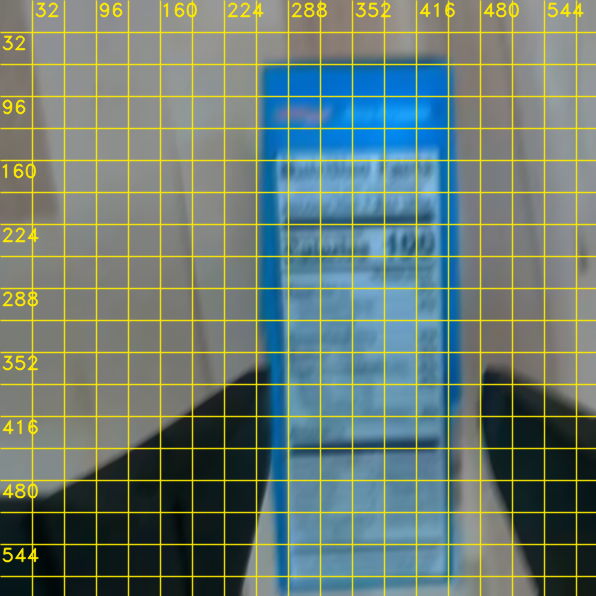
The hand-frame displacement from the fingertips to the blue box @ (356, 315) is 4 millimeters to the left, 9 millimeters up and 19 millimeters forward.
